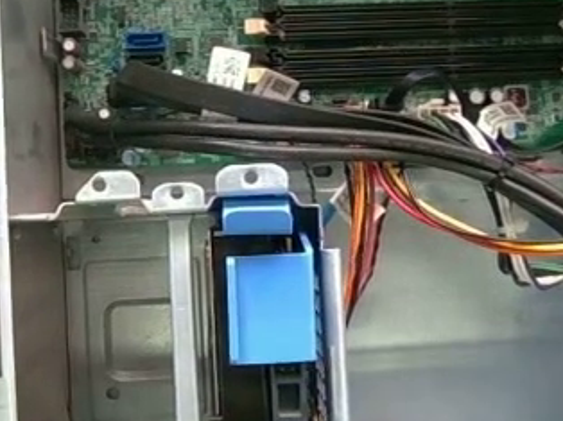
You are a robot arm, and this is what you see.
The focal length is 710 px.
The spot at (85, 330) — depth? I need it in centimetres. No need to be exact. 32 centimetres
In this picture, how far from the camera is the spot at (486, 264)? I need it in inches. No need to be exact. 13 inches
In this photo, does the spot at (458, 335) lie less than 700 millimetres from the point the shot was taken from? yes
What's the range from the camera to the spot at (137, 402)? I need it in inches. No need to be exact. 13 inches
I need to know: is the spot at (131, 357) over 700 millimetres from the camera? no
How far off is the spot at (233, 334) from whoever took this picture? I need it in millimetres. 170 millimetres
